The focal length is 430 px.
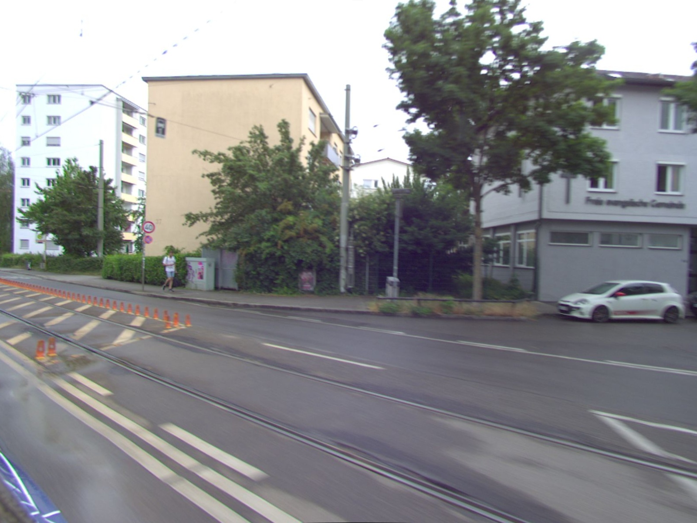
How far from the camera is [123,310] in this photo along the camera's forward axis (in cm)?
1338

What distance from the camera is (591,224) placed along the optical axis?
63.7 feet

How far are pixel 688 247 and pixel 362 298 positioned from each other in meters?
15.3

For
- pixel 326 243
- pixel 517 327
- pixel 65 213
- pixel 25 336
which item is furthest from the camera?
pixel 65 213

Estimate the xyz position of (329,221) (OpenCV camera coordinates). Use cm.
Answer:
(-90, -185, 2048)

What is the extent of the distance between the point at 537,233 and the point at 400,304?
8659 mm

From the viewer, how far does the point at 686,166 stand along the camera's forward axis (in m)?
19.3

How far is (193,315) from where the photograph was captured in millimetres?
12987

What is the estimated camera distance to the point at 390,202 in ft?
65.4

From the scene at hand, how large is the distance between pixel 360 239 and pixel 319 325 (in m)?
8.23

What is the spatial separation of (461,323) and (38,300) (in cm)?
1476

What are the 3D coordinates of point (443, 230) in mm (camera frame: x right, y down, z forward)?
(4349, -1360, 19713)

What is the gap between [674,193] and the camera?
19388 mm

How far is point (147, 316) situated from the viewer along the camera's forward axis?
12.3 m

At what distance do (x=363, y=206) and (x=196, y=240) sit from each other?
12981 millimetres

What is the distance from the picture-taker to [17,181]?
61342mm

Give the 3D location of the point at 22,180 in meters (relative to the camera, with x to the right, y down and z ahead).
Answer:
(-45.11, -10.89, 61.50)

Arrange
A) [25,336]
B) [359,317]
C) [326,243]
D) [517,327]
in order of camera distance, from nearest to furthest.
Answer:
[25,336], [517,327], [359,317], [326,243]

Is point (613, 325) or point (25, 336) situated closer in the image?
point (25, 336)

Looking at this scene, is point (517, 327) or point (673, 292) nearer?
point (517, 327)

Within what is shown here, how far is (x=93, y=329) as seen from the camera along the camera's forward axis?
972 cm

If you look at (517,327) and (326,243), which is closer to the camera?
(517,327)

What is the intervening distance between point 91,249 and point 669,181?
41731 mm
